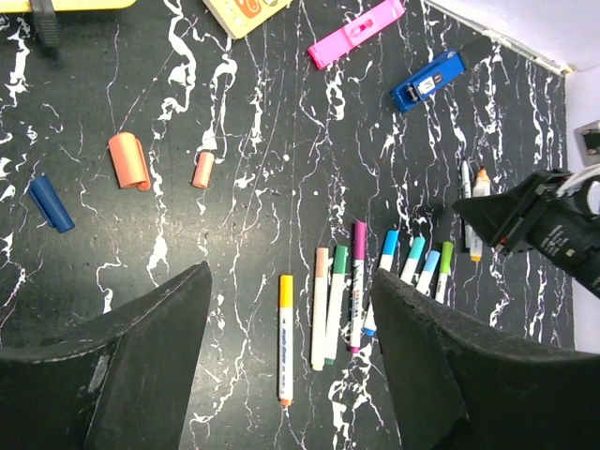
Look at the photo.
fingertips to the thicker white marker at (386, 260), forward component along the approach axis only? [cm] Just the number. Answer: 16.2
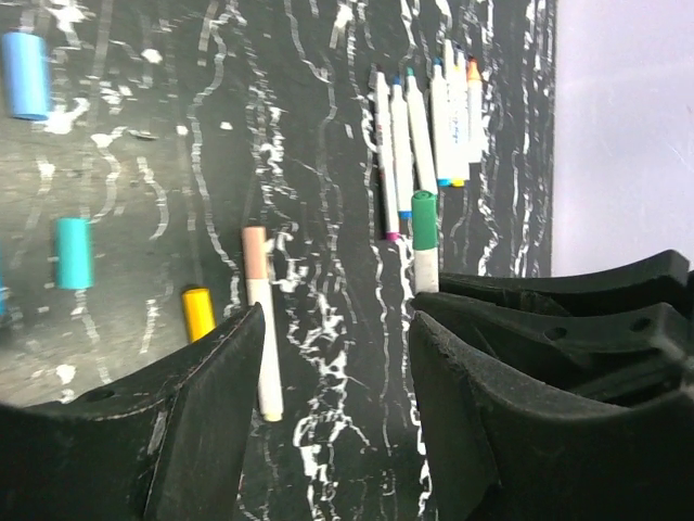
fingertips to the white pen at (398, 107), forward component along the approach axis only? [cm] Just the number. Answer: 22.9
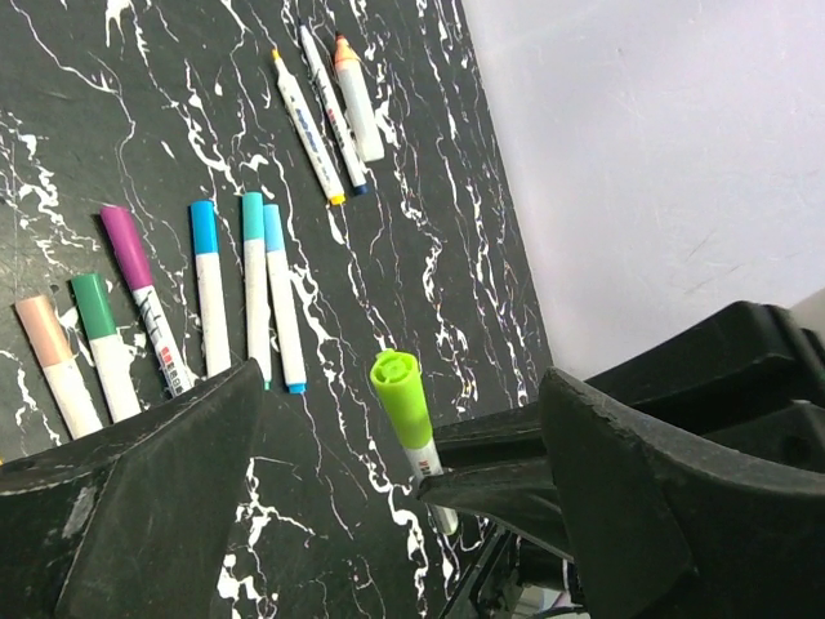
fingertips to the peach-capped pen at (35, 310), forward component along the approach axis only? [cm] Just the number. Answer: 5.6
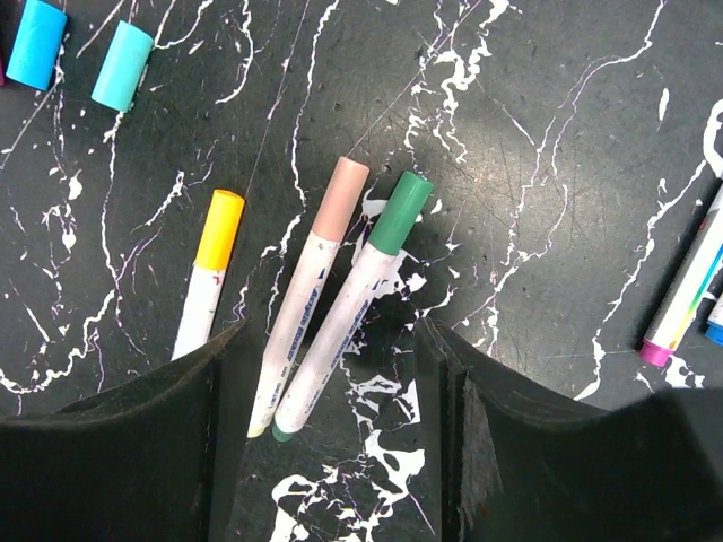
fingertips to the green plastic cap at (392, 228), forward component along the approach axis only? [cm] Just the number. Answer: 3.4
